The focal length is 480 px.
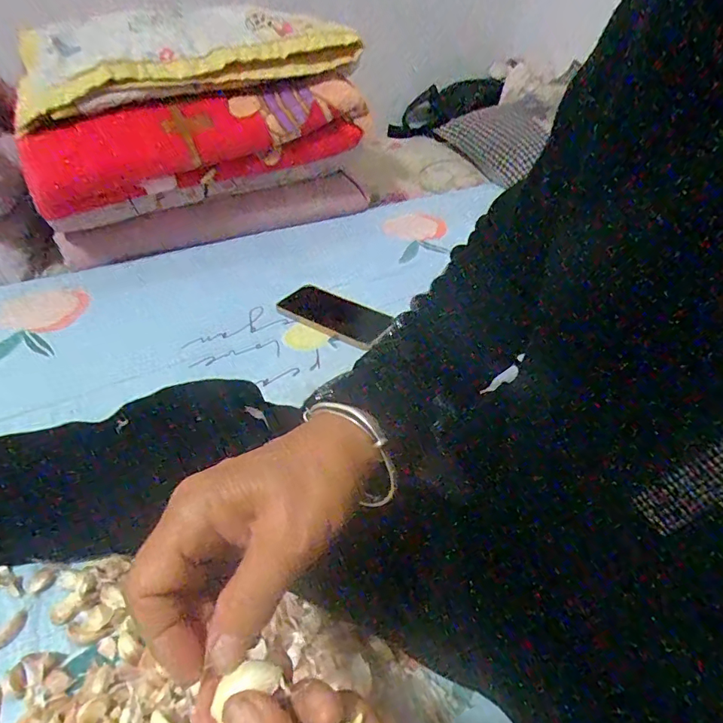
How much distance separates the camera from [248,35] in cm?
80.9

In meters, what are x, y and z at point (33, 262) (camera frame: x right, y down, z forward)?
(-0.550, -0.166, 0.799)

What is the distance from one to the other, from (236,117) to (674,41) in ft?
2.209

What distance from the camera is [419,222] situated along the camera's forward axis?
3.263 ft

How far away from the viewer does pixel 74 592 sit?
384mm

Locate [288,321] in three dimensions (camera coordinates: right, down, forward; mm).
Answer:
(-104, -57, 683)

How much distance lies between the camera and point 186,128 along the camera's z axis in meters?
0.699

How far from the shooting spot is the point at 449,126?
1.266 metres

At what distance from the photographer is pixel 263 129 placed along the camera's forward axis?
0.821m

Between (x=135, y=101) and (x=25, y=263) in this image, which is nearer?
(x=135, y=101)

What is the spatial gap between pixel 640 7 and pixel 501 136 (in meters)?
1.124

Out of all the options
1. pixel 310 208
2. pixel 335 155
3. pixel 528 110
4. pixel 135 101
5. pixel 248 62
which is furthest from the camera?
pixel 528 110

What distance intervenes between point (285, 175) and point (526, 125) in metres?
0.727

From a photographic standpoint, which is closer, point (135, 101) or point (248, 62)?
point (135, 101)

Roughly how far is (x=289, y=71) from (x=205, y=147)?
195 millimetres

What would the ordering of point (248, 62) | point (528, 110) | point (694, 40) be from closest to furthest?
1. point (694, 40)
2. point (248, 62)
3. point (528, 110)

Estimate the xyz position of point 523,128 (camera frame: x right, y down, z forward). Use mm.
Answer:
(421, -607, 1241)

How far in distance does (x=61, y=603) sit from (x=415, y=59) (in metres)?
1.360

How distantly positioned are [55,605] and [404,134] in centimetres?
138.2

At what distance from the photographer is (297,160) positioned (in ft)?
2.790

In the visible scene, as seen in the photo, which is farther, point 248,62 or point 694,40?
point 248,62

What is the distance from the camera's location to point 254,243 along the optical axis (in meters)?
0.855

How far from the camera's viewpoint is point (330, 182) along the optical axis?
39.45 inches
